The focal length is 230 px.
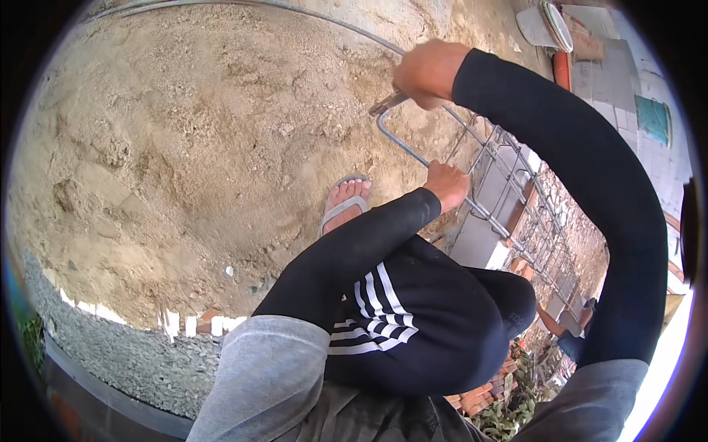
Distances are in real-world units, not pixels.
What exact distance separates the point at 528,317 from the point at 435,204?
28.4cm

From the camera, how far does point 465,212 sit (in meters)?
0.794

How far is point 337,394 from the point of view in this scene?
8.19 inches

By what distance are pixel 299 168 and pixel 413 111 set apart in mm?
373

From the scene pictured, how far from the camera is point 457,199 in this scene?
36.7 cm

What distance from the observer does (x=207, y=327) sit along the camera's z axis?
19.78 inches

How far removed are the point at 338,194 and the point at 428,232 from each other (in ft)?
1.208

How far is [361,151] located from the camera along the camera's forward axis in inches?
22.74

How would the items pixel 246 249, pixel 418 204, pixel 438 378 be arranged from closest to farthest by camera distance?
pixel 438 378
pixel 418 204
pixel 246 249

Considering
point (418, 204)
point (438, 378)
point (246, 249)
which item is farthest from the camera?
point (246, 249)

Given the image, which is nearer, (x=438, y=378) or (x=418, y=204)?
(x=438, y=378)

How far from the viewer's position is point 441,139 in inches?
25.59

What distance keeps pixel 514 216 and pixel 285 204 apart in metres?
0.690

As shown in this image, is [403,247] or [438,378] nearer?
[438,378]

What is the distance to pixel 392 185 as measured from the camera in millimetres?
653

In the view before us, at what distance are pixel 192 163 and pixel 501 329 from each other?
51.6cm

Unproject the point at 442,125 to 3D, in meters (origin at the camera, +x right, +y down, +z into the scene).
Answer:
(0.294, -0.352, 0.632)

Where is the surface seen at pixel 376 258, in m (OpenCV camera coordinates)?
(0.035, 0.035, 0.314)

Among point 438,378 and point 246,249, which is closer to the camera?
point 438,378

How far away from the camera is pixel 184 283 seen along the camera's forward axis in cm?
42.1

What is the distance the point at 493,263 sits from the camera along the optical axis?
658 millimetres

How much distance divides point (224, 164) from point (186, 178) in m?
0.079

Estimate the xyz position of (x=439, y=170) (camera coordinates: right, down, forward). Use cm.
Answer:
(16.9, -12.2, 40.3)
